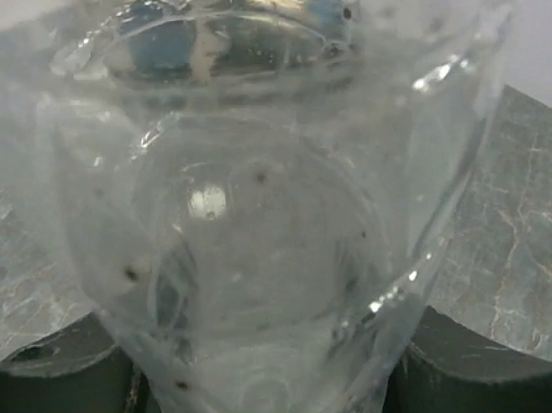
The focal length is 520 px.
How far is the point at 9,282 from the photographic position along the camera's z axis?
1.328ft

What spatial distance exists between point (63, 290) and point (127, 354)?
36.0cm

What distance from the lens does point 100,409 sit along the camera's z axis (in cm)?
6.7

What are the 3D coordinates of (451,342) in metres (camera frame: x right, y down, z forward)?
(0.027, 0.021, 0.081)

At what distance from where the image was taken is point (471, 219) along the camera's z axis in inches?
20.78

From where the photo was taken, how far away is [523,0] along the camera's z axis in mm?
672

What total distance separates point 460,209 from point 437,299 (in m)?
0.121

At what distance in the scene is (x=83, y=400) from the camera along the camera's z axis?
0.199ft

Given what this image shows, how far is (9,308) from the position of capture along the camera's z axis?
1.281 ft

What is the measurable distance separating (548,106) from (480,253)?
31.0 cm

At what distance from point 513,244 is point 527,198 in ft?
0.248

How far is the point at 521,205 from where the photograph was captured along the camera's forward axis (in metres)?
0.553

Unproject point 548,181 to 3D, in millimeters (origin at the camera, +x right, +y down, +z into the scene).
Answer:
(313, -29, 587)

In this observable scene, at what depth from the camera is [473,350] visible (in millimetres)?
77

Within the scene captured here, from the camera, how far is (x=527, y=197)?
563 mm

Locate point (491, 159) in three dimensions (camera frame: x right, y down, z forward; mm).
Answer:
(250, -55, 596)
